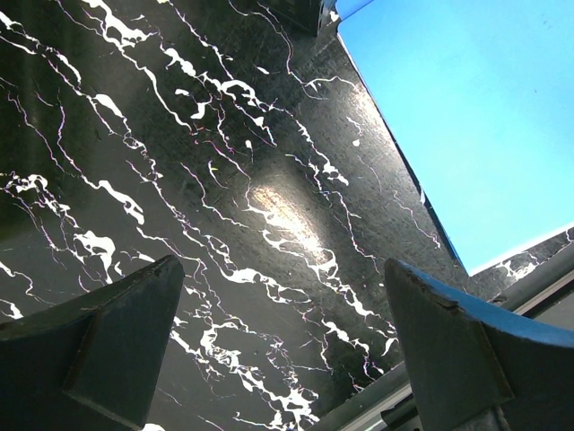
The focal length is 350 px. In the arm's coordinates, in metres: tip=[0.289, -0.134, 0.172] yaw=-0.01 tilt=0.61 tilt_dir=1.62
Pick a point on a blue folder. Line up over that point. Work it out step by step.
Blue folder: pixel (469, 80)
Where the gripper would land: (293, 193)
Gap right in the image: about 0.135 m
Gap up in the image: about 0.093 m
Image right, in the arm's axes = (cos(yaw), sin(yaw)) = (cos(-0.01), sin(-0.01)) = (1.000, -0.010)
Image up, in the arm's axes = (-sin(yaw), cos(yaw)) = (0.010, 1.000)
Move = gap right * image right + gap up * image up = 0.135 * (1.000, -0.010) + 0.093 * (0.010, 1.000) = (0.136, 0.092) m
Goal = tip + move = (0.289, -0.134) + (0.136, 0.092) = (0.425, -0.042) m
Distance to move = sqrt(0.136^2 + 0.092^2) = 0.164 m
Lined up already (within 0.02 m)? 0.164 >= 0.02, so no
